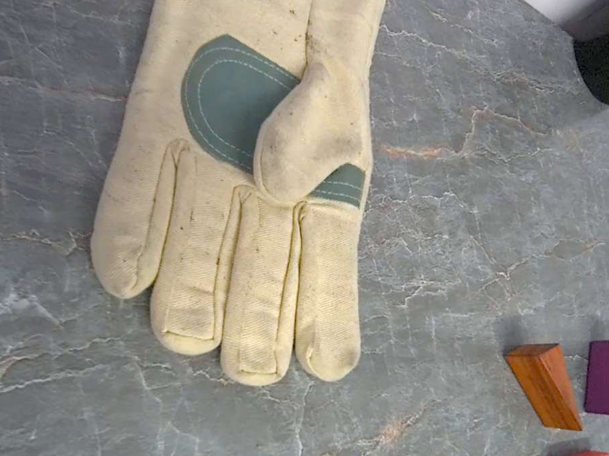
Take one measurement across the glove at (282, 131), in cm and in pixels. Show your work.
True span ~ 13.2 cm
Opposite edges: (124, 119), (370, 138)
Span in the image = sqrt((370 - 124)**2 + (138 - 119)**2) = 247 px
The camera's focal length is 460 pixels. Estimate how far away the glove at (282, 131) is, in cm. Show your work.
Depth = focal length * true span / span in the image = 460 * 13.2 / 247 = 24.6 cm
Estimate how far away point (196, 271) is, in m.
0.211
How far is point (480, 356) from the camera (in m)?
0.318
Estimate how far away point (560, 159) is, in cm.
41.2
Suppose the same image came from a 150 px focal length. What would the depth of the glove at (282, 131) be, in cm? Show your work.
Depth = focal length * true span / span in the image = 150 * 13.2 / 247 = 8.0 cm
